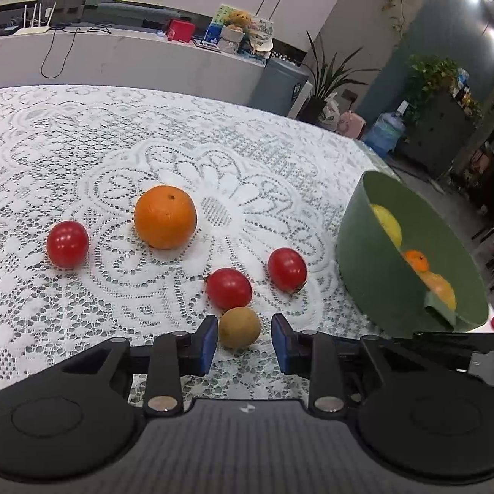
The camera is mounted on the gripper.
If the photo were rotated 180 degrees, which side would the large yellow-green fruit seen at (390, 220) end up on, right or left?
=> left
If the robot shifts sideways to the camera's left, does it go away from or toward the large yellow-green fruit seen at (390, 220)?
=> away from
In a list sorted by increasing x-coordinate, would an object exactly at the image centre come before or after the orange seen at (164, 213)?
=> after
